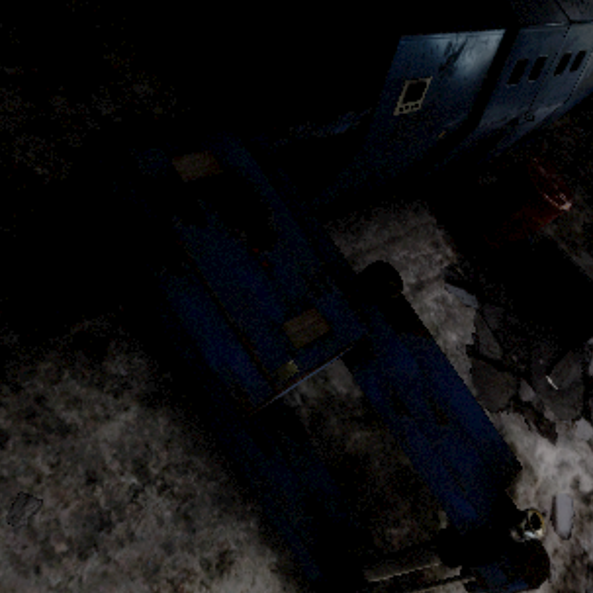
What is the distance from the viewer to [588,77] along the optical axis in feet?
22.6

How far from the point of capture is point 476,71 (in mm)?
4740

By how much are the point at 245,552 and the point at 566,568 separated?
9.46ft

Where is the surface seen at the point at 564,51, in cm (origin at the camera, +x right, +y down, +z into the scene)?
(256, -232, 559)

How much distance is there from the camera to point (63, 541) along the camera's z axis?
333cm

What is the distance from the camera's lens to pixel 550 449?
215 inches

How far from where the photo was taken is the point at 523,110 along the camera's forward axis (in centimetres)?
573

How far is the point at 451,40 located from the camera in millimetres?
4178

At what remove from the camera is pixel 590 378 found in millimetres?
6037

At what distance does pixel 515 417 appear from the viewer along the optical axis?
5407 mm

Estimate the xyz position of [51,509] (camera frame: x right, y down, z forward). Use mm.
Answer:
(-1182, 1062, 3367)

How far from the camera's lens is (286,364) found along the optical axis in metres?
2.33

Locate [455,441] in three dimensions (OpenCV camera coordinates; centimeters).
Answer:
(71, 64, 270)
